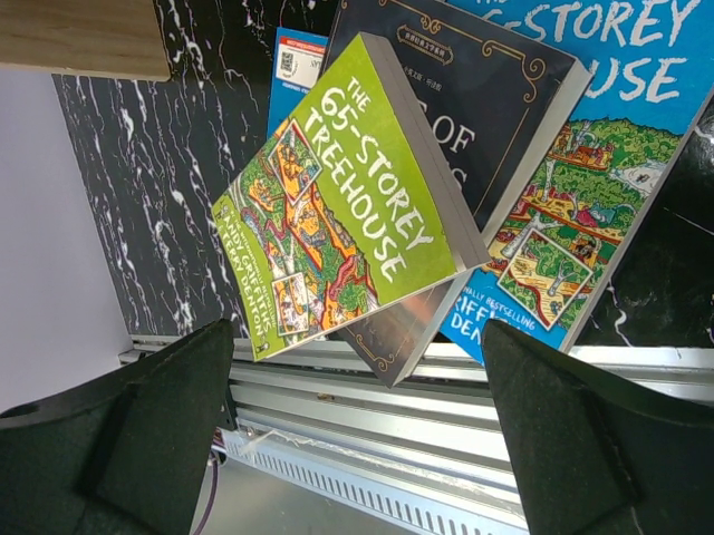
Question: which way does the blue book at 556,250 need to move to get to the lime book at 346,217? left or right?
Answer: left

Question: Going from the blue book at 556,250 to the dark book at 497,91, what are the camera-frame left/right, up/down and forward/back distances? Report lengths in cm.
Answer: 4 to the left / 7 up / 2 back

Question: The lime book at 346,217 narrower than 6 centimeters? True or false?
Answer: false

